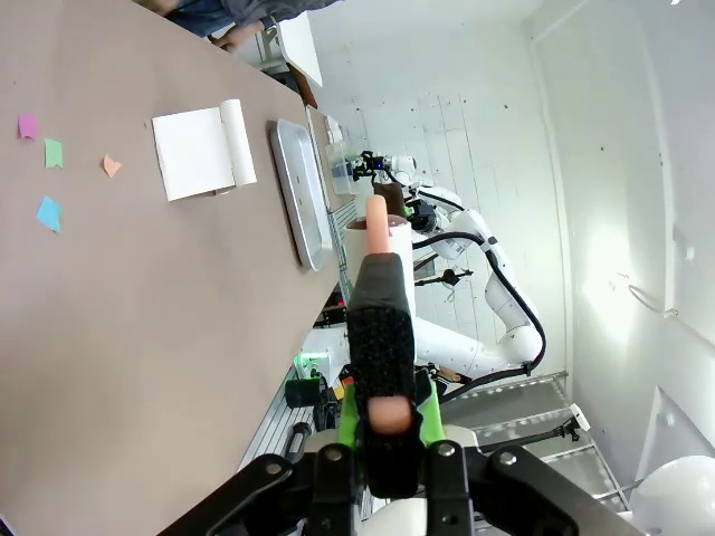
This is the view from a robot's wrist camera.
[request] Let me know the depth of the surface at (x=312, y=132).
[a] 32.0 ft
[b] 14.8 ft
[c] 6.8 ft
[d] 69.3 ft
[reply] c
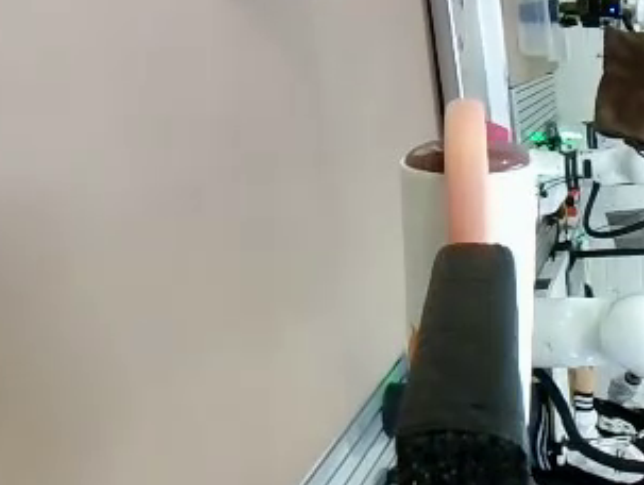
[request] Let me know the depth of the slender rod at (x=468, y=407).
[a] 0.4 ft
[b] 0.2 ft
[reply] a
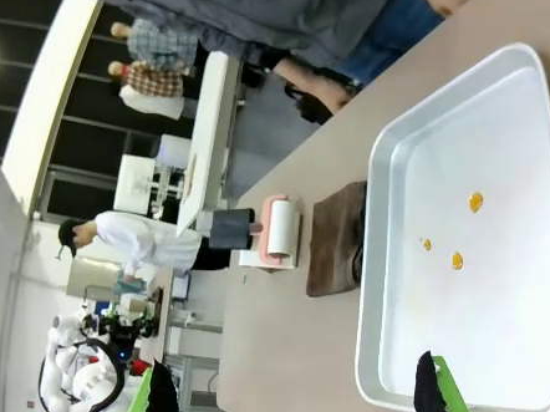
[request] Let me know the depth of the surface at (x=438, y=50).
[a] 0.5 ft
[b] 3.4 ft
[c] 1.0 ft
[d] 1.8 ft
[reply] d
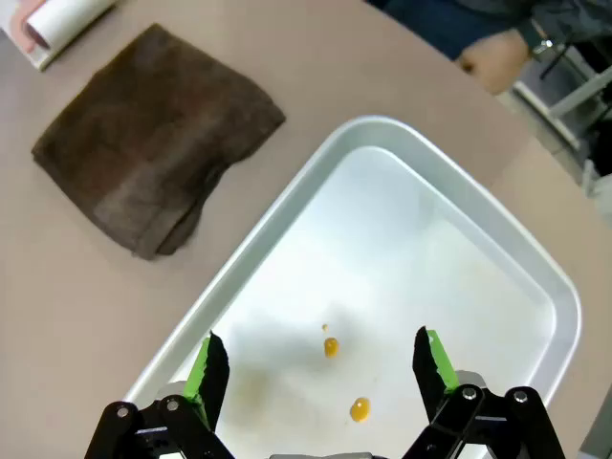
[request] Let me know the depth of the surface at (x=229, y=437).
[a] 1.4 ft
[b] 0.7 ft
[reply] b
